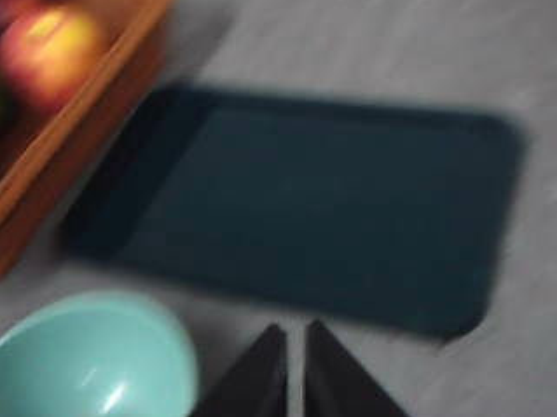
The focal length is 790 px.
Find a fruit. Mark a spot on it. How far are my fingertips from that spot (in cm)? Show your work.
Where the fingertips would meet: pixel (297, 349), depth ≈ 12.3 cm
Fruit: pixel (55, 47), depth ≈ 52.2 cm
Forward = object depth - fingertip depth = 52.2 - 12.3 = 39.9 cm
Right of the fingertips ≈ -15.7 cm
Down from the fingertips ≈ -10.4 cm
Total distance = √(forward² + right² + down²) = √(39.9² + (-15.7)² + (-10.4)²) = 44.1 cm
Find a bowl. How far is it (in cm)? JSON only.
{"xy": [81, 389], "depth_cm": 40.8}
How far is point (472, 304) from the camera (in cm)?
39.9
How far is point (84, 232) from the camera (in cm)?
49.7
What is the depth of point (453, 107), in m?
0.502
